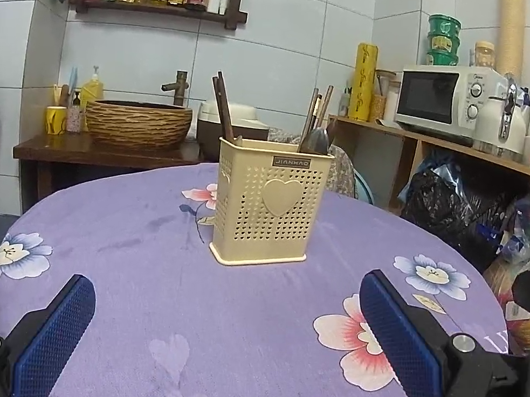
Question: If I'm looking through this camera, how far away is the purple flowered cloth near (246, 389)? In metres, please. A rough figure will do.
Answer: Roughly 0.22 m.

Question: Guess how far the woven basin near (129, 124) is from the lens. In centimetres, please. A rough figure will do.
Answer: Approximately 98 cm.

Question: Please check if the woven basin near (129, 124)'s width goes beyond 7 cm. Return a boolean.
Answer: true

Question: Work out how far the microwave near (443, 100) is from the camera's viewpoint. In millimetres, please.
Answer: About 965 mm.

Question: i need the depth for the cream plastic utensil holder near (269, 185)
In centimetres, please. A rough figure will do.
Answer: 40 cm from the camera.

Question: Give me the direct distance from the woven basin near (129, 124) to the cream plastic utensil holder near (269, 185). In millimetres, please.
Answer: 705 mm

